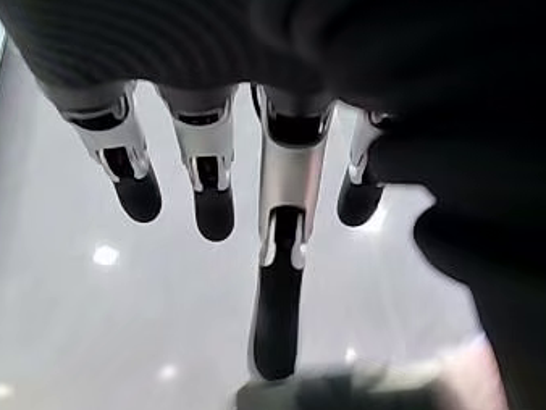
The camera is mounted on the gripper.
spatial distance the spot at pixel <386, 409> to the spot at pixel <170, 26> (millimetres) = 180
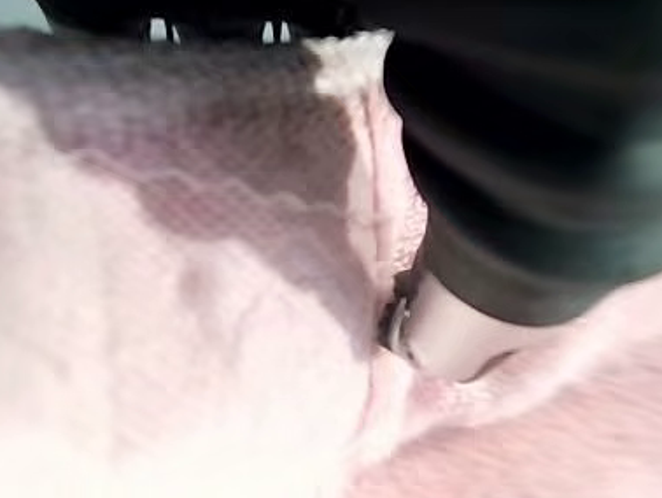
spatial distance the spot at pixel <373, 20> to the spot at pixel <606, 286> (millimetres) = 50
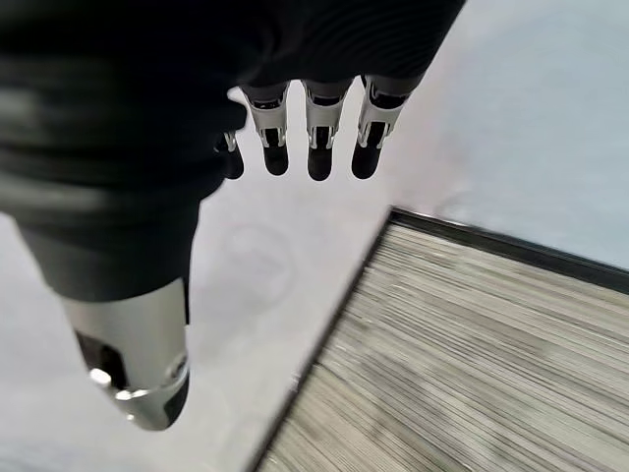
spatial distance the spot at pixel <360, 189> to the spot at pixel <157, 425> (millimetres) = 657
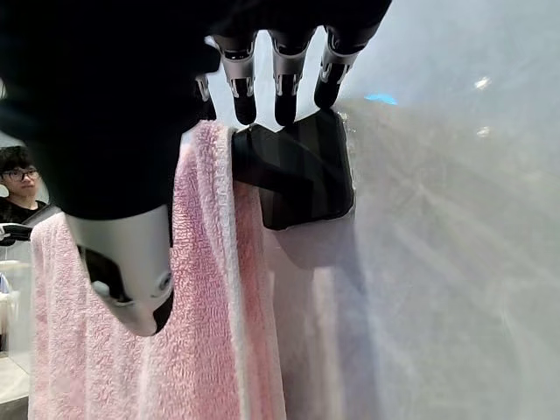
spatial distance the spot at pixel <80, 251> to the spot at pixel <94, 247> (millimetres) = 7
